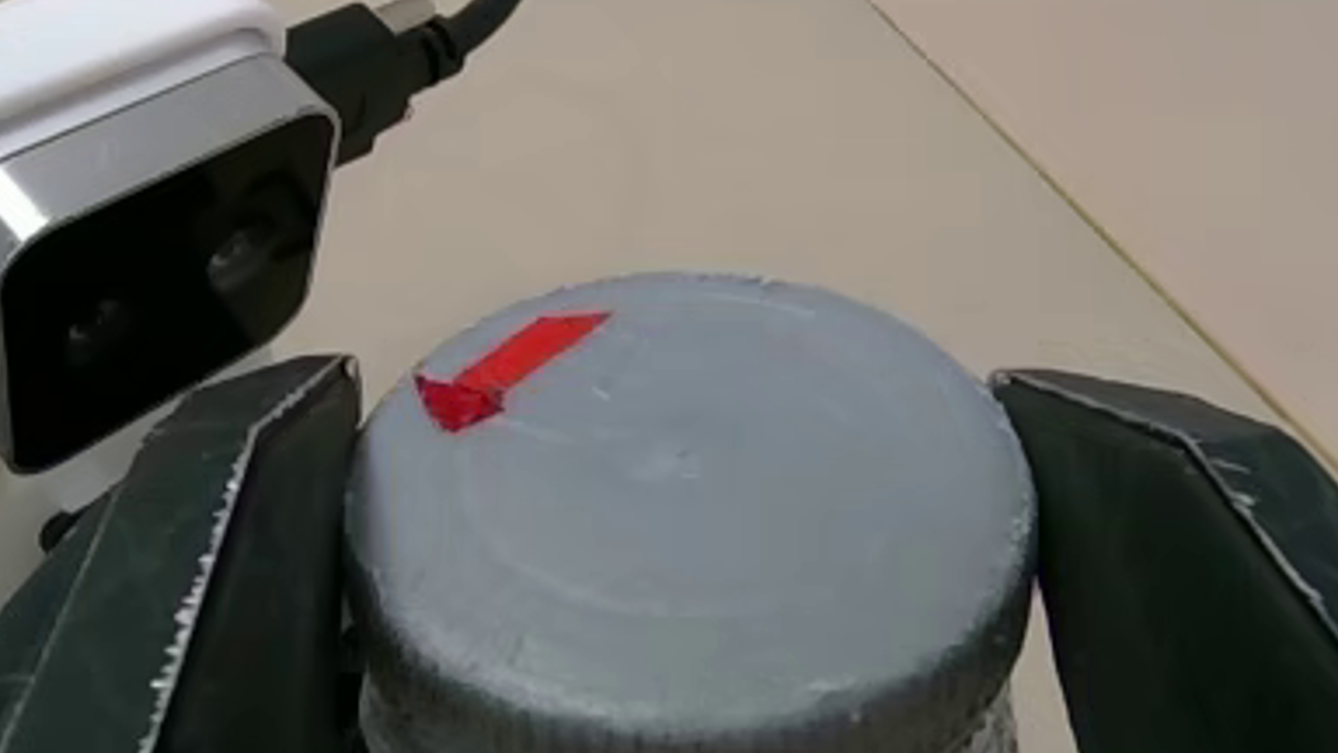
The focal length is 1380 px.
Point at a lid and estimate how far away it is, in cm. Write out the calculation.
Pixel: (688, 531)
Edges: (353, 552), (1029, 552)
Apparent span = 1029 - 353 = 676 px
Actual span: about 4.2 cm
Depth = focal length * actual span / apparent span = 1380 * 4.2 / 676 = 8.6 cm
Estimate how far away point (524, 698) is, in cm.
7.6
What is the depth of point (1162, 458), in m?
0.08
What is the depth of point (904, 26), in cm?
57.1
